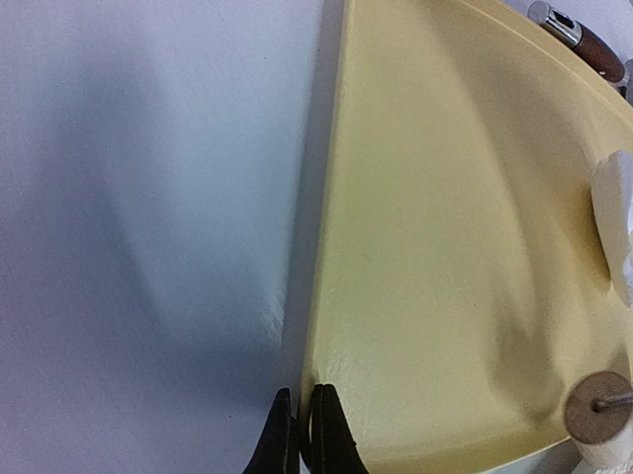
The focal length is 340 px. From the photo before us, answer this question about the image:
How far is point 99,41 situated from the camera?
9.0 cm

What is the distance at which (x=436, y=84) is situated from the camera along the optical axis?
116 mm

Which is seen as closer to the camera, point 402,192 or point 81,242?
point 81,242

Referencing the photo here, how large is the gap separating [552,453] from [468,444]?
0.08 m

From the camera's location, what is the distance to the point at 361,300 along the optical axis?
0.340ft

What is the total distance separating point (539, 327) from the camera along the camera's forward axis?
12.8 cm

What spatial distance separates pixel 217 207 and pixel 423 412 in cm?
10.4

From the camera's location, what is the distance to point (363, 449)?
104mm

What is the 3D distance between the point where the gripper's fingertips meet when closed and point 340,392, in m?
0.01

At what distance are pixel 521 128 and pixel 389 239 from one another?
0.09m

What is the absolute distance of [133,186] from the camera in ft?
0.30

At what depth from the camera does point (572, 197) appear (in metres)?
0.14

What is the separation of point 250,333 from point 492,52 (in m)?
0.16

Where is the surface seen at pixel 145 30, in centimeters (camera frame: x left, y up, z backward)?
(5.7, 7.1, -9.5)

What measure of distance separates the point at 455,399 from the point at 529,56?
17.2 centimetres

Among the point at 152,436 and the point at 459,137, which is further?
the point at 459,137

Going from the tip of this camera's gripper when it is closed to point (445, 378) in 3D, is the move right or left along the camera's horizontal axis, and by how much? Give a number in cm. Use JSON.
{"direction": "right", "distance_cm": 5.2}

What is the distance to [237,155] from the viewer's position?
10.0 cm

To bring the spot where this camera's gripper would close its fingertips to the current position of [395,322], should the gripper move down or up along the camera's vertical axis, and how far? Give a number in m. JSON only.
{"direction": "up", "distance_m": 0.021}

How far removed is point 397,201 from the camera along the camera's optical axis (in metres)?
0.11

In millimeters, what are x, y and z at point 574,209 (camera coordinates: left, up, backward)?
(-140, 11, -139)

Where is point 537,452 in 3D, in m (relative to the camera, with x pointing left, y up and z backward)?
(-0.126, -0.122, -0.127)

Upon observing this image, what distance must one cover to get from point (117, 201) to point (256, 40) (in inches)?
2.82

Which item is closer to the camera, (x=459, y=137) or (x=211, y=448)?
(x=211, y=448)

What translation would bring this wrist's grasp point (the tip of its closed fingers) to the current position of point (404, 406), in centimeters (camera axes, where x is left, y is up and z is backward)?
(-3.5, -1.2, -1.4)
